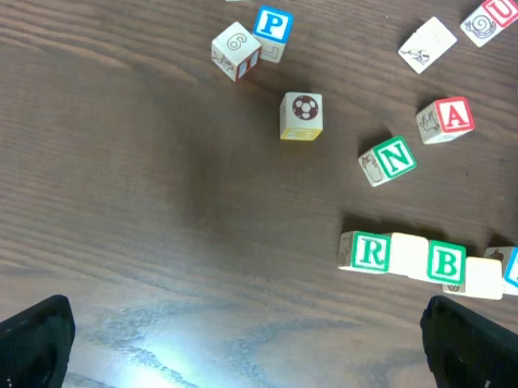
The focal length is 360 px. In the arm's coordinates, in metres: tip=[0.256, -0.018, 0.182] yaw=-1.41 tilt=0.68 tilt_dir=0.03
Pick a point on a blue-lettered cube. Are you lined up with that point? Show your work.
Blue-lettered cube: pixel (275, 21)
Spot straight below the gripper: (217, 285)
Offset right in the picture ≈ 0.041 m
Offset up in the picture ≈ 0.215 m
Picture right, in the arm's axes = (cos(yaw), sin(yaw)) = (cos(-1.41), sin(-1.41)) = (0.160, -0.987)
Picture up, in the arm's axes = (-sin(yaw), cos(yaw)) = (0.987, 0.160)
Move = offset right × picture right + offset up × picture up = 0.041 × (0.160, -0.987) + 0.215 × (0.987, 0.160) = (0.219, -0.006) m
Goal = tip + move = (0.256, -0.018) + (0.219, -0.006) = (0.475, -0.024) m
Distance to move = √(0.219² + (-0.006)²) = 0.219 m
Lined up (within 0.02 m)? 0.219 ≥ 0.02, so no
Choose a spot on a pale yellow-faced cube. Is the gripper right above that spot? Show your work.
Pale yellow-faced cube: pixel (301, 105)
Spot straight below the gripper: (217, 285)
Offset right in the picture ≈ 0.062 m
Offset up in the picture ≈ 0.141 m
Picture right, in the arm's axes = (cos(yaw), sin(yaw)) = (cos(-1.41), sin(-1.41)) = (0.160, -0.987)
Picture up, in the arm's axes = (-sin(yaw), cos(yaw)) = (0.987, 0.160)
Move = offset right × picture right + offset up × picture up = 0.062 × (0.160, -0.987) + 0.141 × (0.987, 0.160) = (0.149, -0.039) m
Goal = tip + move = (0.256, -0.018) + (0.149, -0.039) = (0.405, -0.057) m
Distance to move = √(0.149² + (-0.039)²) = 0.154 m
Lined up (within 0.02 m)? 0.154 ≥ 0.02, so no
